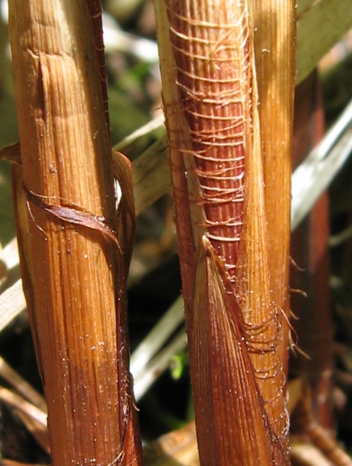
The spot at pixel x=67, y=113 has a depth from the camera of sixty-eight millimetres.
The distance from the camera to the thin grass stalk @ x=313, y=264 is one hundred one millimetres.
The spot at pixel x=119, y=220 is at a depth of seventy-four millimetres.
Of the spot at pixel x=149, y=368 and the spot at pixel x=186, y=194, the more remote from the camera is the spot at pixel x=149, y=368.
